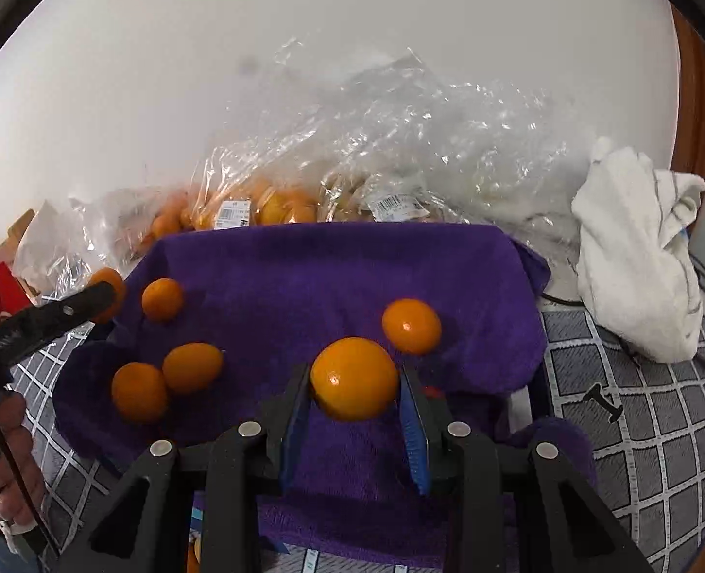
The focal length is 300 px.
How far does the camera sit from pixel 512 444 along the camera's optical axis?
0.371 ft

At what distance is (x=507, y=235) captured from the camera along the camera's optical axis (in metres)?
0.20

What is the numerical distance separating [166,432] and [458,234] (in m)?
0.25

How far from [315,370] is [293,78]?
1.093 feet

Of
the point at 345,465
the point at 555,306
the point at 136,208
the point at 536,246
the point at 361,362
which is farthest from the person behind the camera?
the point at 136,208

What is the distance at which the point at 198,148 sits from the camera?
14.49 inches

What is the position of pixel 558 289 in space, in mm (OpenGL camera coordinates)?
(167, -1, -201)

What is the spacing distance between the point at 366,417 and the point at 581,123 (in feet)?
1.37

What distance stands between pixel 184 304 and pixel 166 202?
20.2 centimetres

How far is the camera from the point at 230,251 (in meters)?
0.26

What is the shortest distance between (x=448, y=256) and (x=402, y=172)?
4.14 inches

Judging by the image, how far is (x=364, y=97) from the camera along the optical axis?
0.28 metres

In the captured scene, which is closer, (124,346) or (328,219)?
(124,346)

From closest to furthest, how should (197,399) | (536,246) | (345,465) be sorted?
1. (345,465)
2. (197,399)
3. (536,246)

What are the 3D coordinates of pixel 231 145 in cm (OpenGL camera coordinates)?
(-14.9, 17.5, -31.9)

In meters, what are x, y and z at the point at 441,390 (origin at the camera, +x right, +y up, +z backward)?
(0.048, -0.056, -0.150)

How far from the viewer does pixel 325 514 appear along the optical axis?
110mm

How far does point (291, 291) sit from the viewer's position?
232 mm

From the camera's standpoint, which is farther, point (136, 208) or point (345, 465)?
point (136, 208)

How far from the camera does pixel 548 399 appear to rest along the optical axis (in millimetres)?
111

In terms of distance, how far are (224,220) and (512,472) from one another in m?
0.34

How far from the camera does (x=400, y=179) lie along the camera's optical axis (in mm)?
262

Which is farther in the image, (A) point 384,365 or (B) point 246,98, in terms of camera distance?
(B) point 246,98
